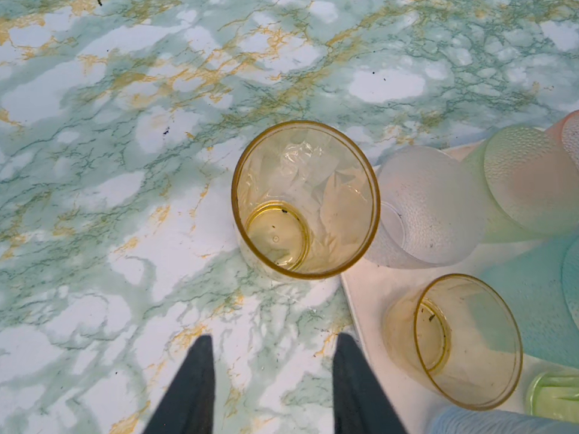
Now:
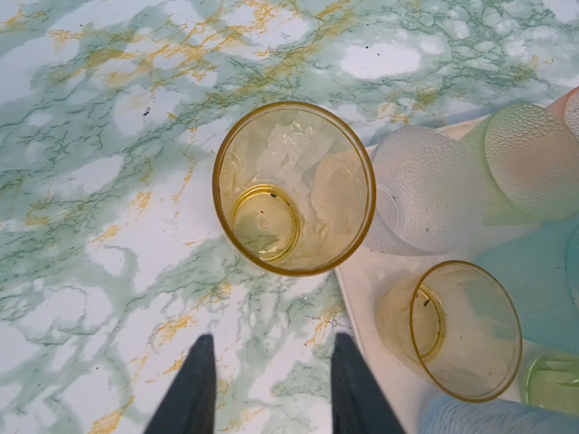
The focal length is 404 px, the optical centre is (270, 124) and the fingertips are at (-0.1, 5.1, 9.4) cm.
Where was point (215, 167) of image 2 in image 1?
[233, 180]
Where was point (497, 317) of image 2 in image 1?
[498, 330]
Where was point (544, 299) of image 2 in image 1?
[542, 312]
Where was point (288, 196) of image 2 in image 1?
[298, 212]
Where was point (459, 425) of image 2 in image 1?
out of view
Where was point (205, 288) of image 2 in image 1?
[218, 299]
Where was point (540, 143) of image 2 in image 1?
[538, 164]
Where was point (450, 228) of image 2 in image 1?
[452, 244]
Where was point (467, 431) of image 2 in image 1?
out of view
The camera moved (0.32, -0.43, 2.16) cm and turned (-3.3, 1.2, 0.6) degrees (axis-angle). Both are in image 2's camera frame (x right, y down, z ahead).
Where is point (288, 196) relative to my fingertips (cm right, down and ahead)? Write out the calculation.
Same point in image 1: (298, 212)
Lens distortion: small
Corrected for the turn = (298, 212) rotated by (3.3, -1.2, -0.6) degrees = (290, 188)
Parallax in y = 188 - 196 = -8 px, too small to triangulate
Estimated depth ≈ 33.0 cm
Right of the camera ≈ 1.4 cm
Down from the camera ≈ 5.5 cm
From the fingertips = (right, down, depth) - fingertips = (1.4, 5.5, 33.0) - (-0.1, 5.1, 9.4) = (1.5, 0.4, 23.6) cm
Between the fingers? no
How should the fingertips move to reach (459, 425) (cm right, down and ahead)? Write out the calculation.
Same point in image 1: out of view, so can't triangulate
Estimated depth ≈ 25.0 cm
Right of the camera ≈ 11.6 cm
Down from the camera ≈ 17.5 cm
From the fingertips = (right, down, depth) - fingertips = (11.6, 17.5, 25.0) - (-0.1, 5.1, 9.4) = (11.7, 12.4, 15.6) cm
Between the fingers? no
